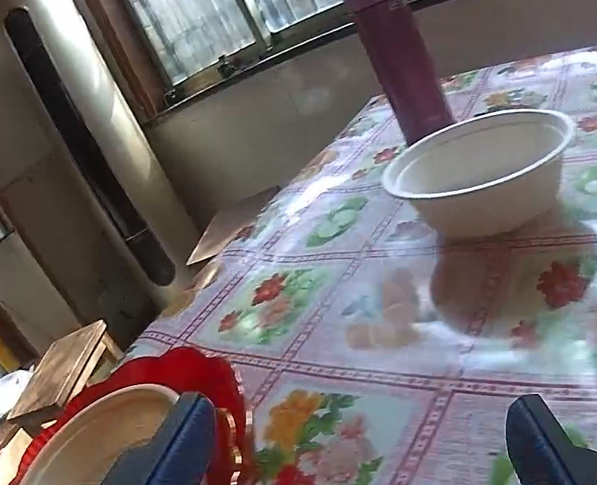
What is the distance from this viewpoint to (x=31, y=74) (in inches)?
65.35

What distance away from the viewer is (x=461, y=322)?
272mm

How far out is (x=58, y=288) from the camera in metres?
1.901

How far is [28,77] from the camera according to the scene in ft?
5.456

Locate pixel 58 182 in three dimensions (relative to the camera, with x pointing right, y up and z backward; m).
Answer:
(-1.100, 0.281, -2.029)

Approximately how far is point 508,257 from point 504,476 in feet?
0.530

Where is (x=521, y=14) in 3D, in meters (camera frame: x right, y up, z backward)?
(0.571, 0.620, -1.101)

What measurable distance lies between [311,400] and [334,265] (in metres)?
0.146

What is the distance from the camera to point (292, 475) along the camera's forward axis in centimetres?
23.4

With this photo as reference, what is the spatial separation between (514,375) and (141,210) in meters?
1.883

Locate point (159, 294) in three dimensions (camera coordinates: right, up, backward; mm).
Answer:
(-620, -223, -2105)

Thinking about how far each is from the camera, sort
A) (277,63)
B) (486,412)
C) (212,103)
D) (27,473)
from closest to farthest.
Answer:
(486,412)
(27,473)
(277,63)
(212,103)

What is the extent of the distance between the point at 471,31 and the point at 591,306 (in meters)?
1.204

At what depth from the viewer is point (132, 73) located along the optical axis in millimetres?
2017

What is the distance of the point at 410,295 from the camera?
1.044 feet

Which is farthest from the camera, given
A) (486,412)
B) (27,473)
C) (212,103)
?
(212,103)

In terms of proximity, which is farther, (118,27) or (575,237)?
(118,27)

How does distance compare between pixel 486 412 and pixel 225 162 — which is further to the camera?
pixel 225 162

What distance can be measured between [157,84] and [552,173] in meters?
2.114

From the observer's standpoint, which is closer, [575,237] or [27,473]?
[27,473]

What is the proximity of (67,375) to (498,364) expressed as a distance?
1.245 metres

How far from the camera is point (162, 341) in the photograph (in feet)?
1.351

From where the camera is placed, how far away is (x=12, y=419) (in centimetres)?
116.0
